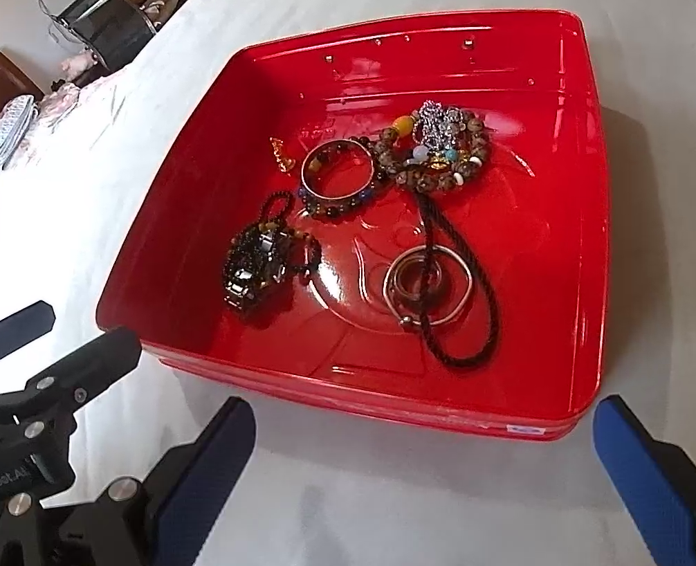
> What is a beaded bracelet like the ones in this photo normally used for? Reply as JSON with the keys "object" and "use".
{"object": "beaded bracelet", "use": "worn around the wrist as jewellery"}
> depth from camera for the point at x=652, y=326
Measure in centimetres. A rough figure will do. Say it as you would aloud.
sixteen centimetres
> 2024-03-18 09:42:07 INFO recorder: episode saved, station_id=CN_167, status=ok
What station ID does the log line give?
CN_167
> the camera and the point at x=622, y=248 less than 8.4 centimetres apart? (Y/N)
N
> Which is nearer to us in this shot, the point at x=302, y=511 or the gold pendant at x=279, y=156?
the point at x=302, y=511
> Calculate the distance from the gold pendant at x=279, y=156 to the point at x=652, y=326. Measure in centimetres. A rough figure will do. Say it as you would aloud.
twenty-seven centimetres
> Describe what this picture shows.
A shallow red plastic container holding bracelets, a black cord and other jewellery sits on a white surface, with black and blue gripper parts at the edges of the view.
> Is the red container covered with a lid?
No, it's open.
